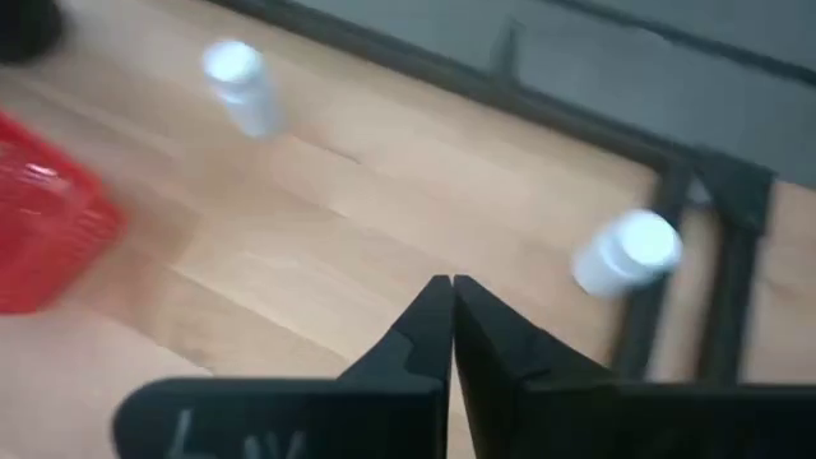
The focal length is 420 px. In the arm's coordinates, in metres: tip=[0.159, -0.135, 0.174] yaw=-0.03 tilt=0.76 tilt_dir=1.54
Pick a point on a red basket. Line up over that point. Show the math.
Red basket: at (60, 221)
Spot straight below the gripper: (422, 364)
Gap right in the picture: about -0.234 m
Gap up in the picture: about 0.081 m
Picture right, in the arm's axes = (cos(yaw), sin(yaw)) = (cos(-0.03), sin(-0.03)) = (1.000, -0.030)
Picture up, in the arm's axes = (-sin(yaw), cos(yaw)) = (0.030, 1.000)
Move = gap right * picture right + gap up * picture up = -0.234 * (1.000, -0.030) + 0.081 * (0.030, 1.000) = (-0.232, 0.088) m
Goal = tip + move = (0.159, -0.135) + (-0.232, 0.088) = (-0.073, -0.047) m
Distance to move = sqrt((-0.232)^2 + 0.088^2) = 0.248 m
Lined up before the move (within 0.02 m)? 0.248 >= 0.02, so no
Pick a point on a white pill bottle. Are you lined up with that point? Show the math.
White pill bottle: at (233, 61)
Spot straight below the gripper: (422, 364)
Gap right in the picture: about -0.136 m
Gap up in the picture: about 0.200 m
Picture right, in the arm's axes = (cos(yaw), sin(yaw)) = (cos(-0.03), sin(-0.03)) = (1.000, -0.030)
Picture up, in the arm's axes = (-sin(yaw), cos(yaw)) = (0.030, 1.000)
Move = gap right * picture right + gap up * picture up = -0.136 * (1.000, -0.030) + 0.200 * (0.030, 1.000) = (-0.130, 0.204) m
Goal = tip + move = (0.159, -0.135) + (-0.130, 0.204) = (0.029, 0.069) m
Distance to move = sqrt((-0.130)^2 + 0.204^2) = 0.242 m
Lined up (within 0.02 m)? 0.242 >= 0.02, so no
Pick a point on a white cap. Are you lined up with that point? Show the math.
White cap: at (633, 253)
Spot straight below the gripper: (422, 364)
Gap right in the picture: about 0.124 m
Gap up in the picture: about 0.058 m
Picture right, in the arm's axes = (cos(yaw), sin(yaw)) = (cos(-0.03), sin(-0.03)) = (1.000, -0.030)
Picture up, in the arm's axes = (-sin(yaw), cos(yaw)) = (0.030, 1.000)
Move = gap right * picture right + gap up * picture up = 0.124 * (1.000, -0.030) + 0.058 * (0.030, 1.000) = (0.126, 0.054) m
Goal = tip + move = (0.159, -0.135) + (0.126, 0.054) = (0.285, -0.081) m
Distance to move = sqrt(0.126^2 + 0.054^2) = 0.137 m
Lined up (within 0.02 m)? 0.137 >= 0.02, so no
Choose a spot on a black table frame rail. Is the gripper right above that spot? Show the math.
Black table frame rail: at (737, 182)
Spot straight below the gripper: (422, 364)
Gap right in the picture: about 0.245 m
Gap up in the picture: about 0.132 m
Picture right, in the arm's axes = (cos(yaw), sin(yaw)) = (cos(-0.03), sin(-0.03)) = (1.000, -0.030)
Picture up, in the arm's axes = (-sin(yaw), cos(yaw)) = (0.030, 1.000)
Move = gap right * picture right + gap up * picture up = 0.245 * (1.000, -0.030) + 0.132 * (0.030, 1.000) = (0.249, 0.125) m
Goal = tip + move = (0.159, -0.135) + (0.249, 0.125) = (0.408, -0.010) m
Distance to move = sqrt(0.249^2 + 0.125^2) = 0.279 m
Lined up (within 0.02 m)? 0.279 >= 0.02, so no
